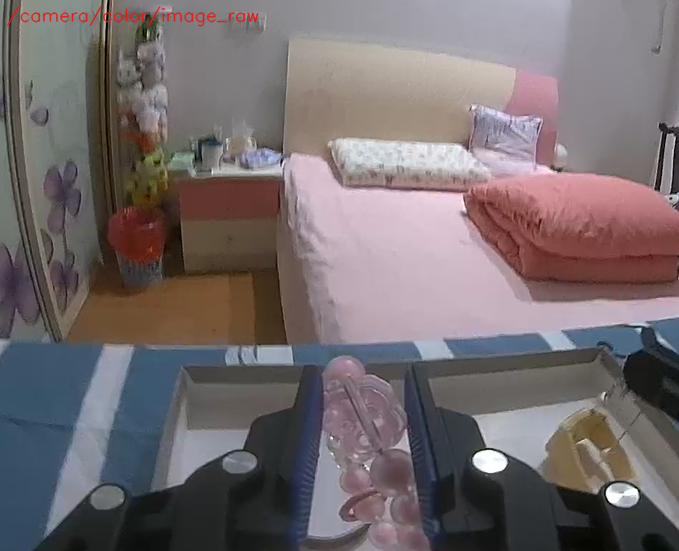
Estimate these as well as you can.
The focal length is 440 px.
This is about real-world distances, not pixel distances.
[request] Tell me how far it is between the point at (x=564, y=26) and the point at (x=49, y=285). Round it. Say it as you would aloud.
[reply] Two hundred seventy-eight centimetres
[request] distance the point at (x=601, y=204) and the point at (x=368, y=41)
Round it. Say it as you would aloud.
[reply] One hundred thirty-six centimetres
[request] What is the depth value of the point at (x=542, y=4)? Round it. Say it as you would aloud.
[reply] One hundred ninety centimetres
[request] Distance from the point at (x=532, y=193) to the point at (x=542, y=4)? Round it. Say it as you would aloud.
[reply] One hundred fifty-four centimetres
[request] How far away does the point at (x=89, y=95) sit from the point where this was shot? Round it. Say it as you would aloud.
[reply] One hundred fifty-nine centimetres
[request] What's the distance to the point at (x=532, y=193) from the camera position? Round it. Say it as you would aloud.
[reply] One hundred nineteen centimetres
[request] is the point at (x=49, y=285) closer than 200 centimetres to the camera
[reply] Yes
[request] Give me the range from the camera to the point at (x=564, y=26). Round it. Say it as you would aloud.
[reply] One hundred ninety-seven centimetres
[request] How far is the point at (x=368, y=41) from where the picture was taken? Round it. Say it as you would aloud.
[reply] One hundred ninety centimetres
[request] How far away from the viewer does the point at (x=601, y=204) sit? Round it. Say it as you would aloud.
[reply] One hundred thirteen centimetres
